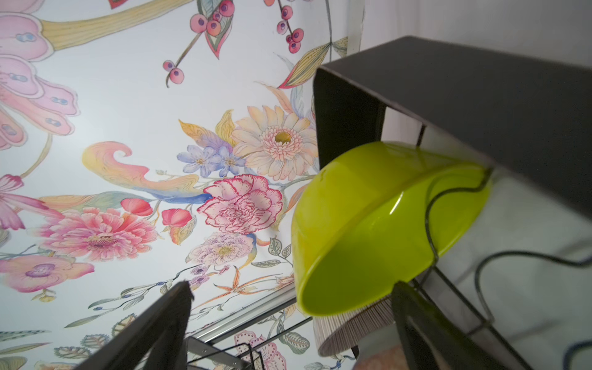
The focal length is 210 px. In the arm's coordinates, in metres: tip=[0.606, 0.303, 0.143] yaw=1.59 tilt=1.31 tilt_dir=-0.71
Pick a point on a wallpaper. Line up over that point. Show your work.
Wallpaper: at (159, 154)
Where the gripper would land: (466, 208)
Gap right in the picture ≈ -0.156 m
Gap up in the picture ≈ -0.115 m (as if seen from straight overhead; perspective puts the point's pixel above the landing spot)
Picture right, in the arm's axes = (cos(yaw), sin(yaw)) = (cos(1.59), sin(1.59)) = (-0.019, 1.000)
Picture up, in the arm's axes = (-sin(yaw), cos(yaw)) = (-1.000, -0.019)
Move = gap right × picture right + gap up × picture up = -0.156 × (-0.019, 1.000) + (-0.115) × (-1.000, -0.019) = (0.118, -0.154) m
Target = tip + move = (0.606, 0.303) + (0.118, -0.154) = (0.724, 0.149) m
Distance to move = √(0.118² + (-0.154)²) = 0.194 m
Already lined up (within 0.02 m)? 0.194 ≥ 0.02, so no
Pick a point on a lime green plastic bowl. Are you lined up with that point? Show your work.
Lime green plastic bowl: at (360, 247)
Where the gripper would land: (466, 208)
Gap right in the picture ≈ 0.004 m
Gap up in the picture ≈ -0.057 m
Picture right, in the arm's axes = (cos(yaw), sin(yaw)) = (cos(1.59), sin(1.59)) = (-0.019, 1.000)
Picture up, in the arm's axes = (-sin(yaw), cos(yaw)) = (-1.000, -0.019)
Move = gap right × picture right + gap up × picture up = 0.004 × (-0.019, 1.000) + (-0.057) × (-1.000, -0.019) = (0.057, 0.005) m
Target = tip + move = (0.606, 0.303) + (0.057, 0.005) = (0.663, 0.308) m
Distance to move = √(0.057² + 0.005²) = 0.057 m
Lined up (within 0.02 m)? 0.057 ≥ 0.02, so no
